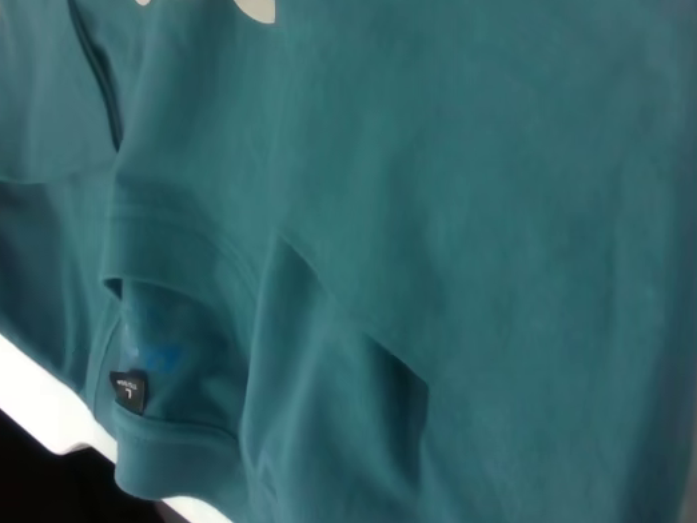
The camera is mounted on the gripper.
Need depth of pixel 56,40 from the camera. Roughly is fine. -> roughly 38cm
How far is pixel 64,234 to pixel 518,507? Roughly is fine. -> roughly 28cm
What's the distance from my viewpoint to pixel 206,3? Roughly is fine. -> roughly 27cm
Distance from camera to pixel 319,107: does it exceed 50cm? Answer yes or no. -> no
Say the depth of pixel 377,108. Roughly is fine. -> roughly 22cm
